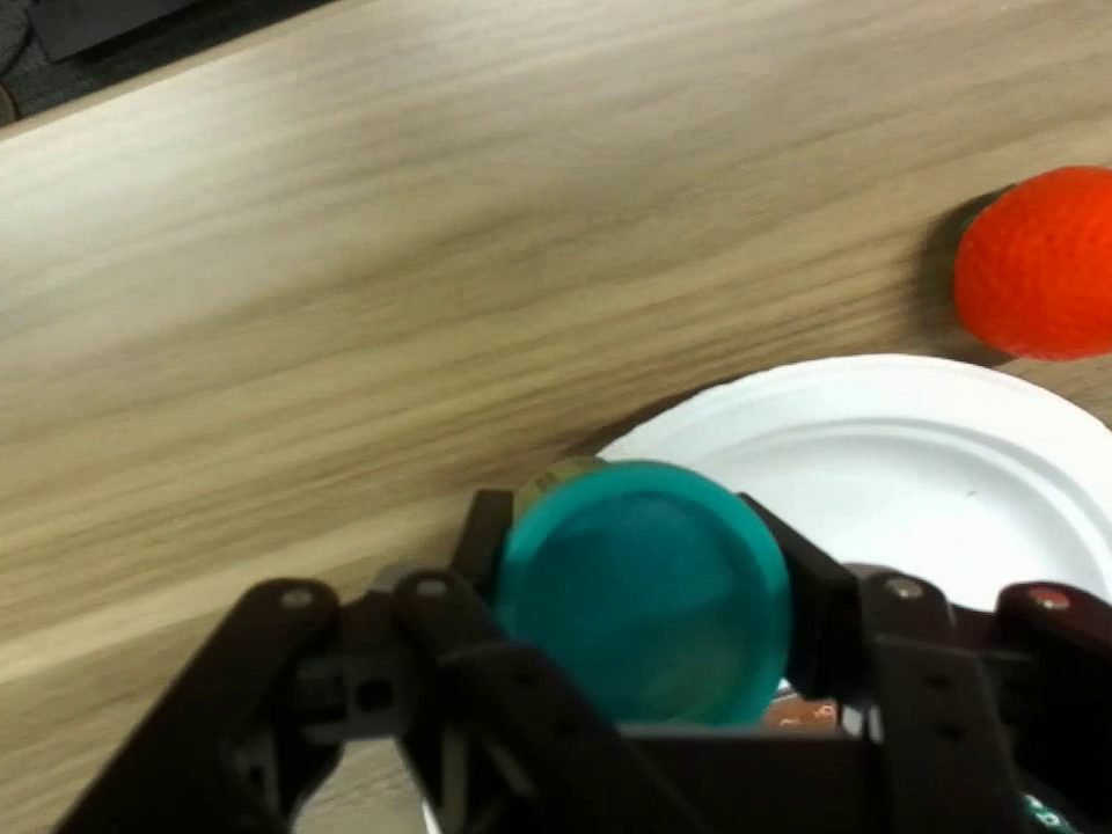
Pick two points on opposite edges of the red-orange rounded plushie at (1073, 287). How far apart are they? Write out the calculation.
Physical size ≈ 4.2 cm
Endpoints: (1073, 166), (1073, 359)
Size in pixels = 359 - 166 = 193 px
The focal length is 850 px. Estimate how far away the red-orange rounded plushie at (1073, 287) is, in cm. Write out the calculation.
Depth = focal length · physical size / size in pixels = 850 · 4.2 / 193 = 18.5 cm
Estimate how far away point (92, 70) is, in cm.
117.5
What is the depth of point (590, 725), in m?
0.09
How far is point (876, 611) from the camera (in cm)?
11.9
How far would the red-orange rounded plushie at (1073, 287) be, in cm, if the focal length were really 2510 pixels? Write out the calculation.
Depth = focal length · physical size / size in pixels = 2510 · 4.2 / 193 = 54.6 cm
